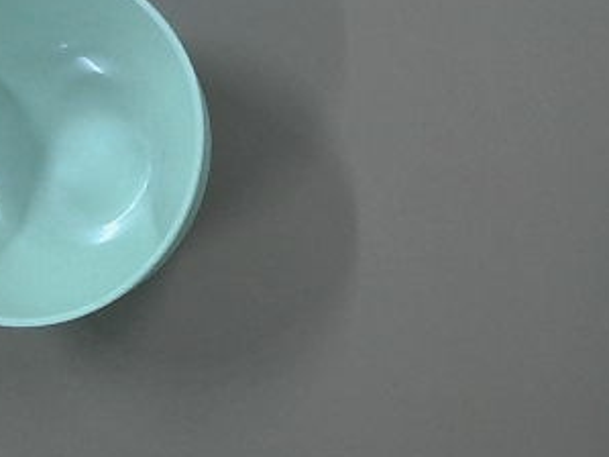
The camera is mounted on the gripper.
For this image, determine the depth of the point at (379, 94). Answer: 38.2 cm
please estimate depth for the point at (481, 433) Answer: 36.3 cm
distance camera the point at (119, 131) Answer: 39.6 cm
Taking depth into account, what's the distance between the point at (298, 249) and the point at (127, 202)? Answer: 7.3 cm
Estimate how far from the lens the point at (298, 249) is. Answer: 38.3 cm
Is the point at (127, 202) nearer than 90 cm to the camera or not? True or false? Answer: true
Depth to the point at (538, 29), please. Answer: 37.1 cm
